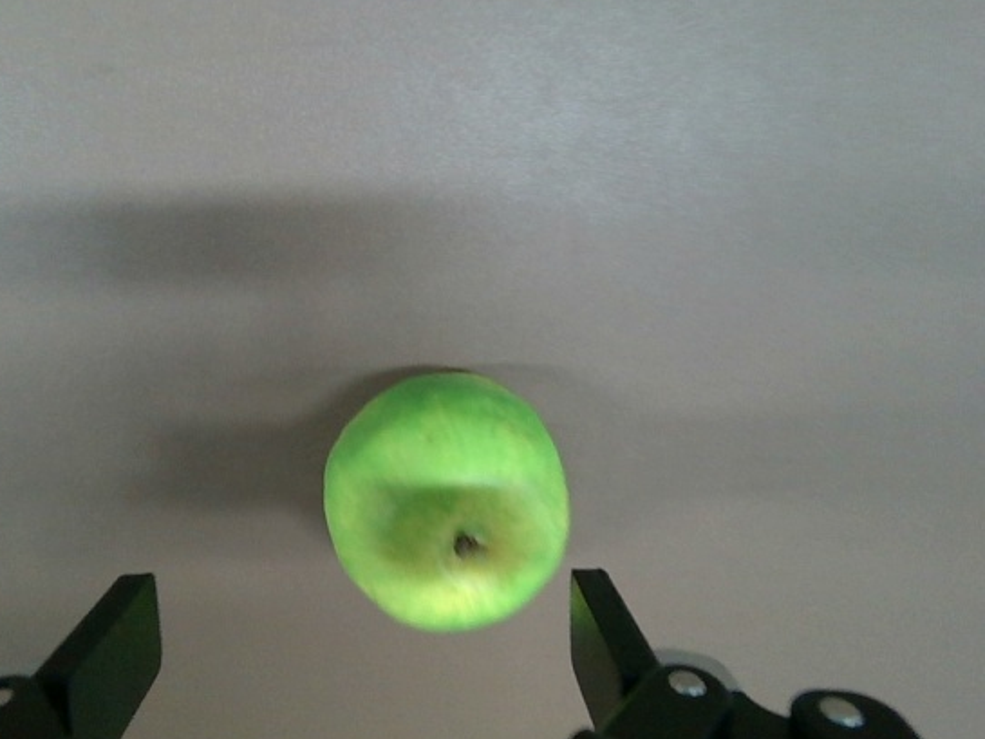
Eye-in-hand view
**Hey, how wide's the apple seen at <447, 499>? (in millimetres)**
About 73 mm

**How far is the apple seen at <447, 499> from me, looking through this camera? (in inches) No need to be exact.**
About 8 in

